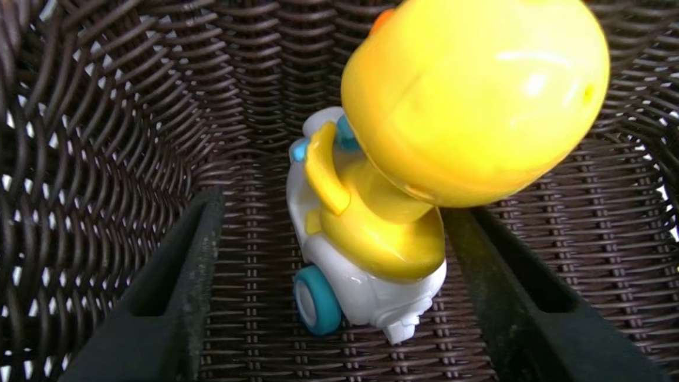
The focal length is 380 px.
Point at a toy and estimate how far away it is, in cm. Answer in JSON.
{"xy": [474, 87], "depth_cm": 7.2}
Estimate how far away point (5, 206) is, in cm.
9.2
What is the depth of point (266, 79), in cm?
15.9
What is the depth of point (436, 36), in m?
0.073
